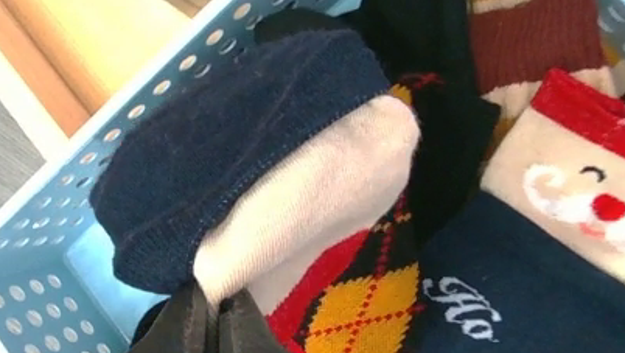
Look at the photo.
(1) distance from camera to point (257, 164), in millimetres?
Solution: Approximately 136 millimetres.
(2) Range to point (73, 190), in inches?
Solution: Approximately 11.6 inches.
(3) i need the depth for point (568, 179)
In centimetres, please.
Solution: Approximately 24.8 centimetres.
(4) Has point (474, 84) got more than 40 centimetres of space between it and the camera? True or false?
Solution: False.
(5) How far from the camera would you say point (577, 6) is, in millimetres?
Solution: Approximately 261 millimetres.
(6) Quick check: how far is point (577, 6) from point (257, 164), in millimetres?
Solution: Approximately 175 millimetres.
